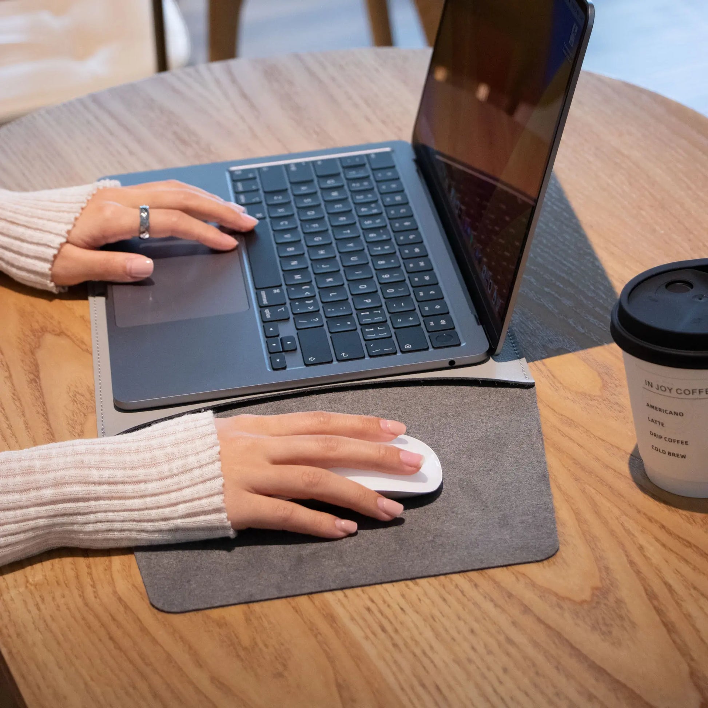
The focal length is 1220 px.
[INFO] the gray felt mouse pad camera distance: 64.7 centimetres.
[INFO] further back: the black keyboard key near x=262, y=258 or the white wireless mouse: The black keyboard key.
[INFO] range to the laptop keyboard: 78.4 centimetres.
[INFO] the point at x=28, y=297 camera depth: 78.8 centimetres.
